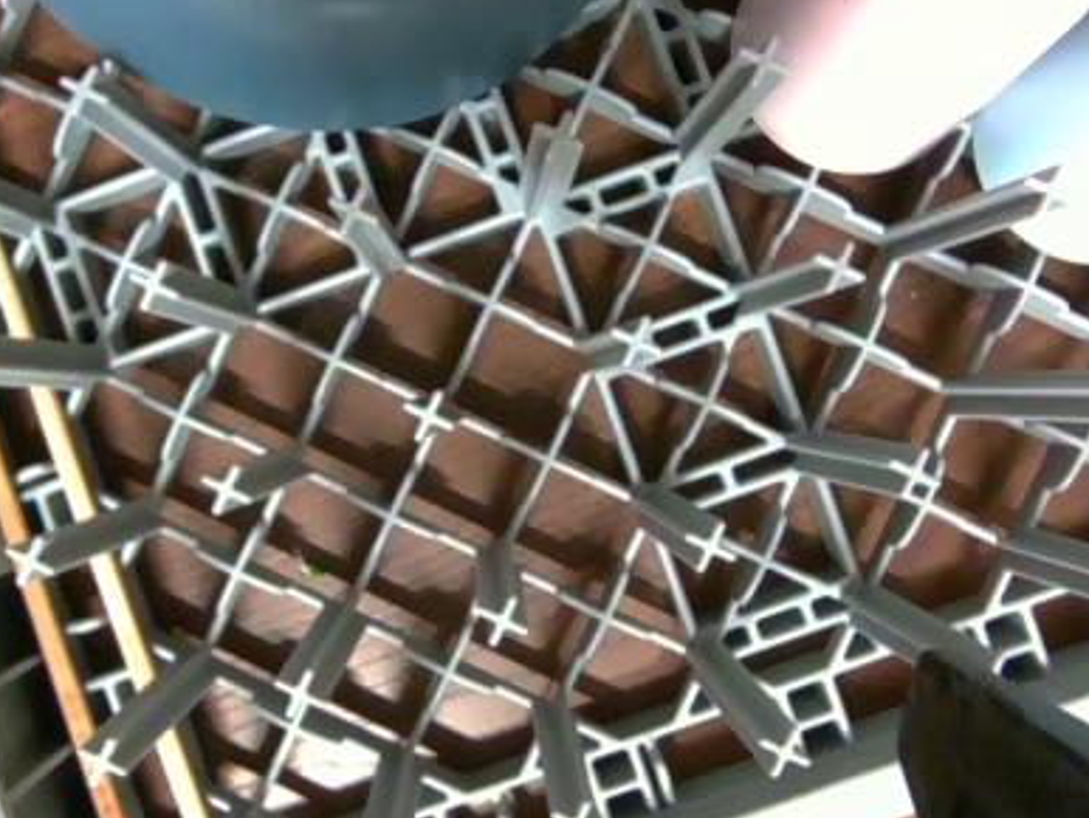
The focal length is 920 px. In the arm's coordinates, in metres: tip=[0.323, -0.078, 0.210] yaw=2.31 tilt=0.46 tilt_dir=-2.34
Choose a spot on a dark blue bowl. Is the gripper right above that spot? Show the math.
Dark blue bowl: at (311, 9)
Spot straight below the gripper: (473, 520)
Offset right in the picture: about -0.040 m
Offset up in the picture: about 0.133 m
Picture right, in the arm's axes = (cos(yaw), sin(yaw)) = (cos(2.31), sin(2.31)) = (-0.674, 0.739)
Picture up, in the arm's axes = (-sin(yaw), cos(yaw)) = (-0.739, -0.674)
Move = offset right * picture right + offset up * picture up = -0.040 * (-0.674, 0.739) + 0.133 * (-0.739, -0.674) = (-0.071, -0.119) m
Goal = tip + move = (0.323, -0.078) + (-0.071, -0.119) = (0.252, -0.197) m
Distance to move = sqrt((-0.071)^2 + (-0.119)^2) = 0.139 m
Lined up (within 0.02 m)? 0.139 >= 0.02, so no
